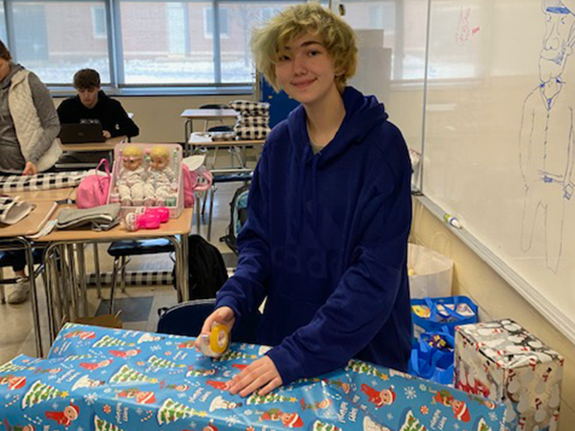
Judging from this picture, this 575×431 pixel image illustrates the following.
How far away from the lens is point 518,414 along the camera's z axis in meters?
1.67

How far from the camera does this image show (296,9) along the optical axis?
1.29 m

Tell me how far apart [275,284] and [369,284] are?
0.27 metres

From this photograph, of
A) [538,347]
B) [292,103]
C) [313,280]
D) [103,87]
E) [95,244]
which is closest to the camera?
[313,280]

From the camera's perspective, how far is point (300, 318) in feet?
4.51

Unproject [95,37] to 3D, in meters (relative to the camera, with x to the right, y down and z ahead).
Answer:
(-2.52, -2.34, 8.22)

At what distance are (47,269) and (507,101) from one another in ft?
6.56

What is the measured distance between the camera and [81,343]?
1167mm

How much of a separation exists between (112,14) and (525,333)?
7.62 m

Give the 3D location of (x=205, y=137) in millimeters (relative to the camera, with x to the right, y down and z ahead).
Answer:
(-663, -628, 5035)

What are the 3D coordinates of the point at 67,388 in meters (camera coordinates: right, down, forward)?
(-0.35, 0.28, 1.00)

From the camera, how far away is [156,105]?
26.6 ft

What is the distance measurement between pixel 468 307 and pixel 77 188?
1.74 meters

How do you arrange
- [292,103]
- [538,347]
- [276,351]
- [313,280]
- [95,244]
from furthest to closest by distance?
[292,103]
[95,244]
[538,347]
[313,280]
[276,351]

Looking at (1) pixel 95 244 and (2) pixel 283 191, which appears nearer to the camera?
(2) pixel 283 191

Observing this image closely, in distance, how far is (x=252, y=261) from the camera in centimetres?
137

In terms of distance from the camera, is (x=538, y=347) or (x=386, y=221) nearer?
(x=386, y=221)

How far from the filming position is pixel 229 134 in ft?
16.0

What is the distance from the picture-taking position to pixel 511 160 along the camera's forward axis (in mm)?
1954

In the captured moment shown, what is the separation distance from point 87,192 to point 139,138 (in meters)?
5.71

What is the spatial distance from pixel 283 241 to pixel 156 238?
126 centimetres

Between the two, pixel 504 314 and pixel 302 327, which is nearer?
pixel 302 327

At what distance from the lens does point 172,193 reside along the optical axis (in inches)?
105
